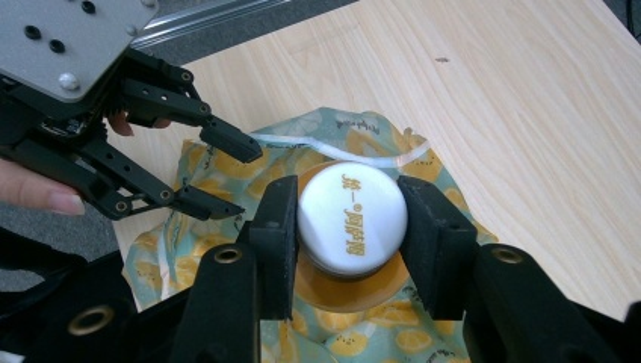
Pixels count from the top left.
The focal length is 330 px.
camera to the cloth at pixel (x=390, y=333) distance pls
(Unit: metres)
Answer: About 0.248 metres.
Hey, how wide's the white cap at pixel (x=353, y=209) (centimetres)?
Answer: Something like 3.0 centimetres.
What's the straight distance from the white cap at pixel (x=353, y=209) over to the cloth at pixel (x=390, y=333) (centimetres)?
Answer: Somewhere around 19.6 centimetres.
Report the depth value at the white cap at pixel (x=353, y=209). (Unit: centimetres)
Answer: Close to 9.1 centimetres.
